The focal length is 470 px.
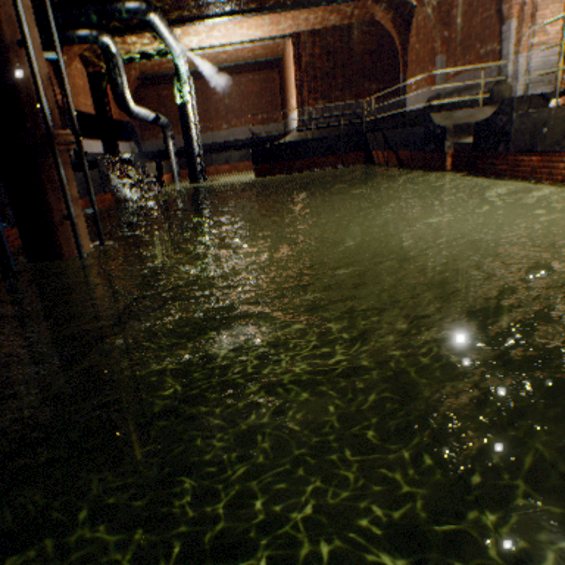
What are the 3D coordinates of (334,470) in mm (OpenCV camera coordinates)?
(913, 3329, 8019)

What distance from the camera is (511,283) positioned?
10.4 meters

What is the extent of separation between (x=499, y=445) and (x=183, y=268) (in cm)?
1720

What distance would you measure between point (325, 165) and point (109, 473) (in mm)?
17375

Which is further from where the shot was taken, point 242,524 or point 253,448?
point 253,448

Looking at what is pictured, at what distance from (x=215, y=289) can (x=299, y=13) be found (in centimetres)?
1160

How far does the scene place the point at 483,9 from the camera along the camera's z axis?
16125mm

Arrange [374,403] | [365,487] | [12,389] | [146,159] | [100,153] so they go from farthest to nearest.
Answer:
[146,159] → [100,153] → [374,403] → [12,389] → [365,487]

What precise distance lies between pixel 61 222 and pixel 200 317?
9558mm

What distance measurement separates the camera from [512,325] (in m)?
10.4

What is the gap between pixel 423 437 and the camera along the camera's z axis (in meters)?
8.49

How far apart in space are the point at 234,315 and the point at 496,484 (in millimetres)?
10667

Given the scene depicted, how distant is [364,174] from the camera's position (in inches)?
882

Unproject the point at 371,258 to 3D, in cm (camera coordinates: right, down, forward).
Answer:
(356, -86, 2011)

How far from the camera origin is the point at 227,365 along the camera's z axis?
12630mm

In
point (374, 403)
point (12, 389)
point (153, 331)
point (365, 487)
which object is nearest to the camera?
point (365, 487)

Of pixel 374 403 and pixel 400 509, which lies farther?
pixel 374 403

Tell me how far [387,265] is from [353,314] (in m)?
3.82

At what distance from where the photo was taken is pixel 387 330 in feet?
43.7

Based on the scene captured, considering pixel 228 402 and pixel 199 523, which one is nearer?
pixel 199 523

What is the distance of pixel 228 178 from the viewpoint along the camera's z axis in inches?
1250

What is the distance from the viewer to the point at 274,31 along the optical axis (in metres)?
22.5

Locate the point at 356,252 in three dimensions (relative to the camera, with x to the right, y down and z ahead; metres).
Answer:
(3.22, -1.20, 21.86)
